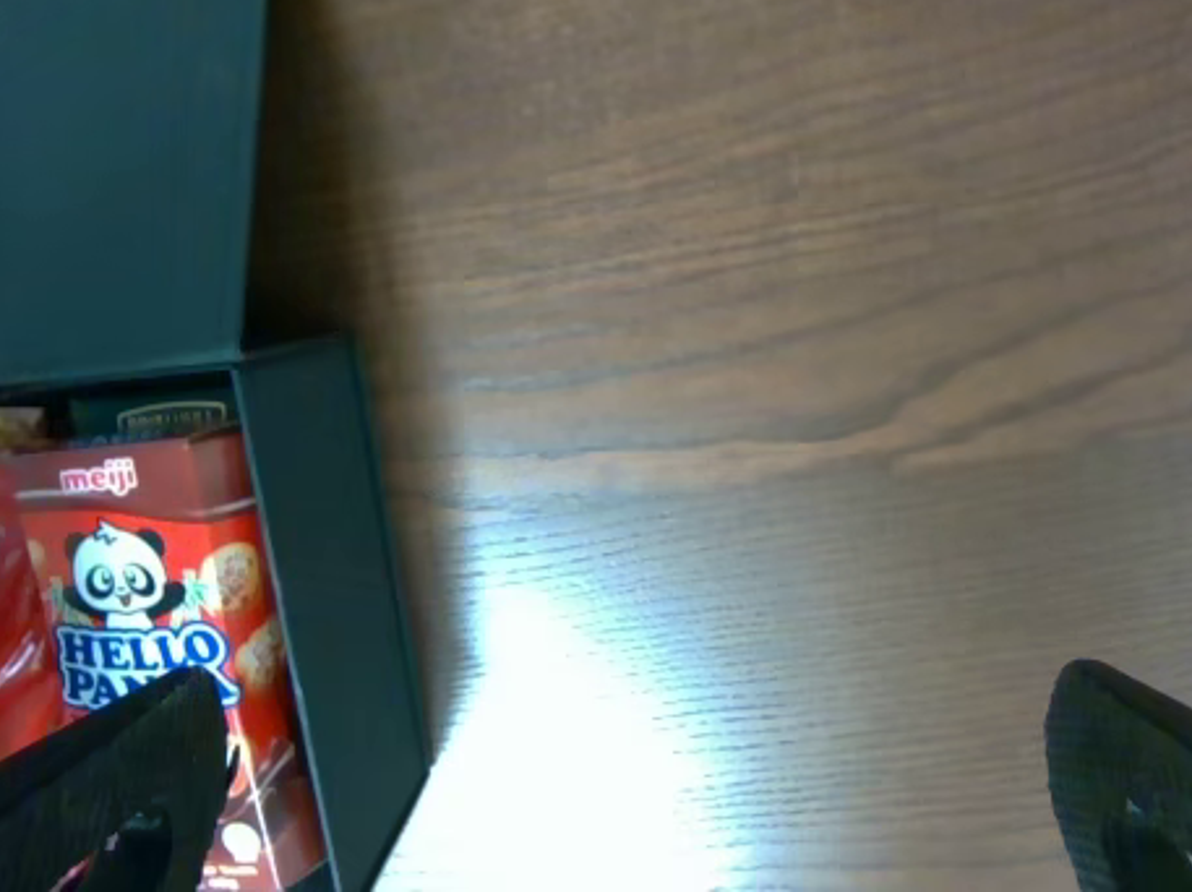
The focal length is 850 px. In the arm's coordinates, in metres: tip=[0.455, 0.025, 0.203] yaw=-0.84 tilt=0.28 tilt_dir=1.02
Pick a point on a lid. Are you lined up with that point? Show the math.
Lid: pixel (32, 82)
Where the gripper would land: (674, 422)
Offset right in the image ≈ -0.200 m
Offset up in the image ≈ 0.111 m
Image right, in the arm's axes = (cos(yaw), sin(yaw)) = (cos(-0.84), sin(-0.84)) = (0.667, -0.745)
Image up, in the arm's axes = (-sin(yaw), cos(yaw)) = (0.745, 0.667)
Move = offset right × image right + offset up × image up = -0.200 × (0.667, -0.745) + 0.111 × (0.745, 0.667) = (-0.051, 0.223) m
Target = tip + move = (0.455, 0.025) + (-0.051, 0.223) = (0.404, 0.248) m
Length of the move = √((-0.051)² + 0.223²) = 0.229 m
Lined up (within 0.02 m)? 0.229 ≥ 0.02, so no
